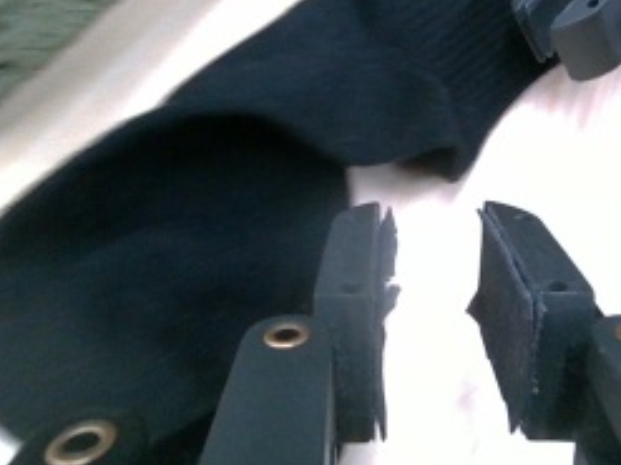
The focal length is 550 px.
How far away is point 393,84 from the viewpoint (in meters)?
0.139

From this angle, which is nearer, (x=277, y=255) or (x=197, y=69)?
(x=277, y=255)

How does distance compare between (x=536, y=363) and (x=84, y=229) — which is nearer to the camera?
(x=536, y=363)

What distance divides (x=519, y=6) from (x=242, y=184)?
93mm

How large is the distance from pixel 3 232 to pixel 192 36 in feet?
0.276

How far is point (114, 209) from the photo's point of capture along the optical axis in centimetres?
10.9

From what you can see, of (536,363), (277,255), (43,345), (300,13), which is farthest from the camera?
(300,13)

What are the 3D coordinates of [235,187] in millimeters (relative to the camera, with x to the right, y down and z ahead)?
(-16, -10, 120)

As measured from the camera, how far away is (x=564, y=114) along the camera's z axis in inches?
6.78

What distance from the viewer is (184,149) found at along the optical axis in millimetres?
116

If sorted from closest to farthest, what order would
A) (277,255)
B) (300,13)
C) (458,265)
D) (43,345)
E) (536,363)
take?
(536,363), (43,345), (277,255), (458,265), (300,13)

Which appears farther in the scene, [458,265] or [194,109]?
[458,265]

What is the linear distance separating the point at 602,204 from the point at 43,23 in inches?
6.34

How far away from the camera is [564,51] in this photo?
13.5 cm

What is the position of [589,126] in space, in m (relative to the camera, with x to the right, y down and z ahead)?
(0.094, -0.035, 0.171)

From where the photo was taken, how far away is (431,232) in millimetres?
144

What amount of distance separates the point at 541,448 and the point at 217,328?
80 millimetres

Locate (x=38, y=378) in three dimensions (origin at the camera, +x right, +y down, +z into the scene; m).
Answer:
(-0.042, 0.023, 0.093)

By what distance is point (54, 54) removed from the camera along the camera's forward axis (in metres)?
0.149

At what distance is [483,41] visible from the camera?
162mm

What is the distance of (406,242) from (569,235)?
0.051 metres

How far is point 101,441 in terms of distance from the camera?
0.064m

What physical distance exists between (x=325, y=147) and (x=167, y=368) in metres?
0.056
